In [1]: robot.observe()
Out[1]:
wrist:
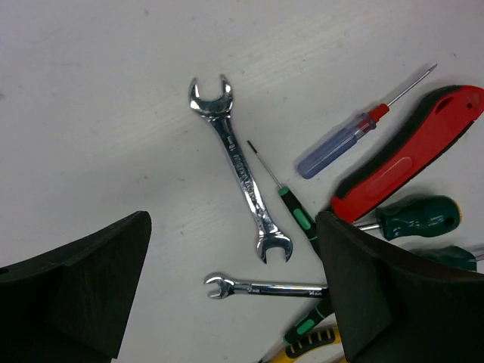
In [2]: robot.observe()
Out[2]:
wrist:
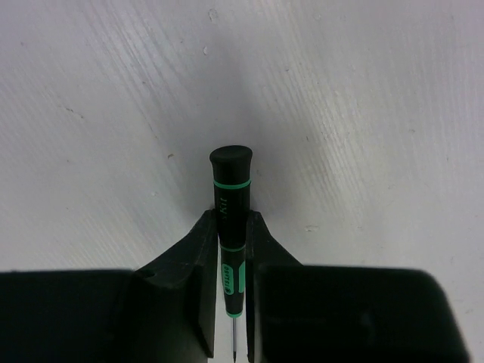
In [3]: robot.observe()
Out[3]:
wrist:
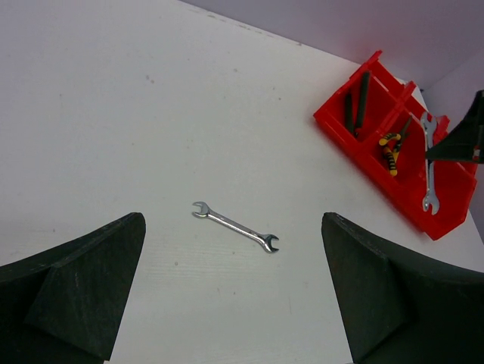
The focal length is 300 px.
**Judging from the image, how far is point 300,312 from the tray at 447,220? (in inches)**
Approx. 15.3 in.

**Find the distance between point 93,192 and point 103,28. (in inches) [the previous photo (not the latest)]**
Approx. 2.9 in.

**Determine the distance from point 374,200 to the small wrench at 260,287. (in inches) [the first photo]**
Approx. 4.9 in.

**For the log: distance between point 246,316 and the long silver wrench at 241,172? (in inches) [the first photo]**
Approx. 5.6 in.

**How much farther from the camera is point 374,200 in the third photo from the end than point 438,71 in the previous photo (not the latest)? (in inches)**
4.3 in.

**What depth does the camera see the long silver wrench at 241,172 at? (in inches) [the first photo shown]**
Approx. 9.5 in.

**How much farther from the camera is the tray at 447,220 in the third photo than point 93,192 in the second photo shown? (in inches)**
17.9 in.

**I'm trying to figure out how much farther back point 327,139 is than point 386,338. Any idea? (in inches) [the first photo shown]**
Approx. 6.3 in.

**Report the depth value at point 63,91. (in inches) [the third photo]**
Approx. 16.7 in.

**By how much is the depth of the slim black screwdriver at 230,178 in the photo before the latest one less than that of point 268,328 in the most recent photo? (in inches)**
10.9 in.

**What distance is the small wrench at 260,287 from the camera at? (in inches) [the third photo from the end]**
Approx. 10.7 in.

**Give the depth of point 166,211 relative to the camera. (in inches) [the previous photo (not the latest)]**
Approx. 5.8 in.

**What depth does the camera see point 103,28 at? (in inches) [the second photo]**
Approx. 4.5 in.

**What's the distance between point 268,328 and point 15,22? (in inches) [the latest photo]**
Approx. 22.8 in.

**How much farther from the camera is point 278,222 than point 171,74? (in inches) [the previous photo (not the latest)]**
Approx. 1.2 in.

